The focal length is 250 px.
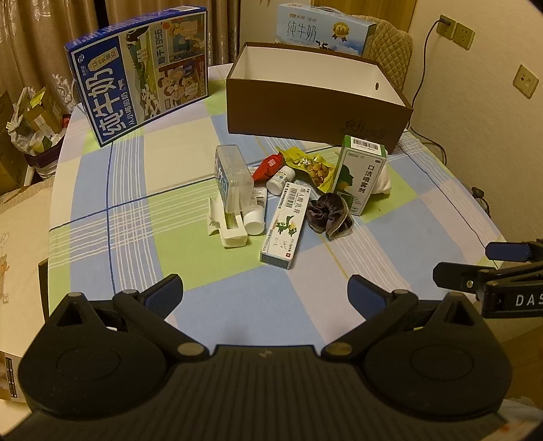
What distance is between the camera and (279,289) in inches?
11.79

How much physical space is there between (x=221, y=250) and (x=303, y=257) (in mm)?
109

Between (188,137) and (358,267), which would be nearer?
(358,267)

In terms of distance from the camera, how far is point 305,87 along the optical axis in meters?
0.38

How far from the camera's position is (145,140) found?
1.481 ft

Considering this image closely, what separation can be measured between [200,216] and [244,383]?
1.070 feet

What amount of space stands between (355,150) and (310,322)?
215mm

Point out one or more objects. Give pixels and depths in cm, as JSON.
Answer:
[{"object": "small white bottle", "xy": [280, 178], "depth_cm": 37.8}, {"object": "tilted blue milk carton", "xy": [143, 71], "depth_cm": 38.6}, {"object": "white holder", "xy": [230, 235], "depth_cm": 31.2}, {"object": "dark velvet scrunchie", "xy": [329, 215], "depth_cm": 33.1}, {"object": "long white-and-green ointment box", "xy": [286, 226], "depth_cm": 32.4}, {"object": "white tube", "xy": [256, 212], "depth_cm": 33.7}]

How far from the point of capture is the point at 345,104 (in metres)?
0.39

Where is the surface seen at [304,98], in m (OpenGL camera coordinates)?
(0.067, 0.199, -0.394)

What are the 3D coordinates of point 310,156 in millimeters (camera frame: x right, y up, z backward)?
(81, 105, -440)

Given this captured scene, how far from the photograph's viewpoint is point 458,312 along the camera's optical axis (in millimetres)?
70

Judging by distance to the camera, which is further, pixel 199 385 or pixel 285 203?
pixel 285 203

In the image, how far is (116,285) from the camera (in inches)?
11.18

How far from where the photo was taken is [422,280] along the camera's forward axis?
309 mm

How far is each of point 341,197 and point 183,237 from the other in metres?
0.22

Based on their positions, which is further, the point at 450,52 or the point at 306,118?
the point at 450,52

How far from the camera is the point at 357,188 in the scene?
0.33 meters
